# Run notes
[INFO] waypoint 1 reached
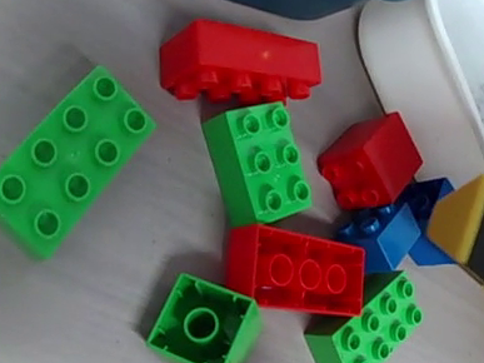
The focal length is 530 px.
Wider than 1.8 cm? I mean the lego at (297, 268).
Yes
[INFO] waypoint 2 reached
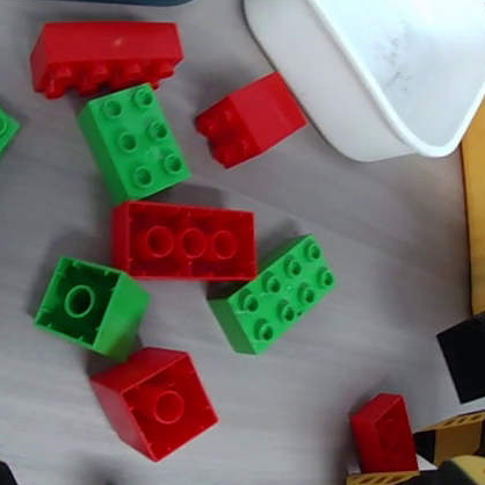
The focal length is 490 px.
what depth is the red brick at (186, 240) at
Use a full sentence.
From where the picture was taken, the red brick at (186, 240) is about 21.7 cm away.
